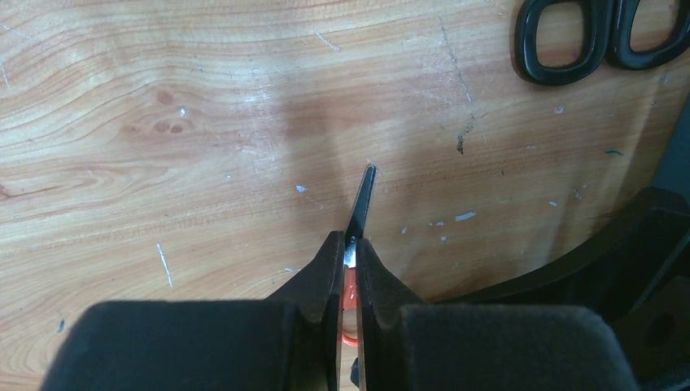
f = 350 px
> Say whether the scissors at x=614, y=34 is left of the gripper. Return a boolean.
false
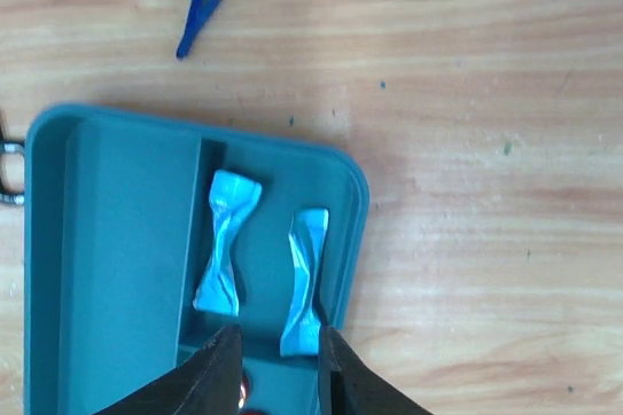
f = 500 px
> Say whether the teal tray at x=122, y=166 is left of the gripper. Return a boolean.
true
